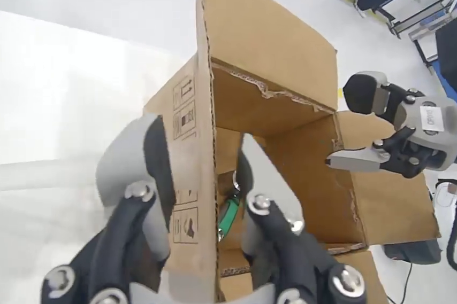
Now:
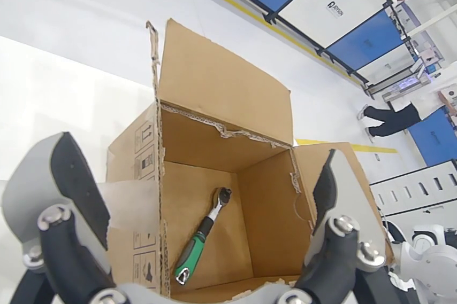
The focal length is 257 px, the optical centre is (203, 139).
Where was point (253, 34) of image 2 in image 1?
out of view
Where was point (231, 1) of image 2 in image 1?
out of view
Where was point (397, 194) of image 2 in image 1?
hidden
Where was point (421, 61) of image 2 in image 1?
out of view
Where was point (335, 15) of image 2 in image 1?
out of view
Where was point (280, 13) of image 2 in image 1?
out of view
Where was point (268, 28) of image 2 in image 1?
out of view
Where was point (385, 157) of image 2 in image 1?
hidden
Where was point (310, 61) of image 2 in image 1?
out of view
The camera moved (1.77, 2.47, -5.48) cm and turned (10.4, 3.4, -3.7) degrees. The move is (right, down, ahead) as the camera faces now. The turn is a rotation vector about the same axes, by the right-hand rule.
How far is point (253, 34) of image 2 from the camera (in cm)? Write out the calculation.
Same point in image 1: out of view, so can't triangulate
Depth ≈ 264.5 cm
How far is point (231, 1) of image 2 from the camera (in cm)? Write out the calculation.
Same point in image 1: out of view, so can't triangulate
Depth ≈ 261.7 cm
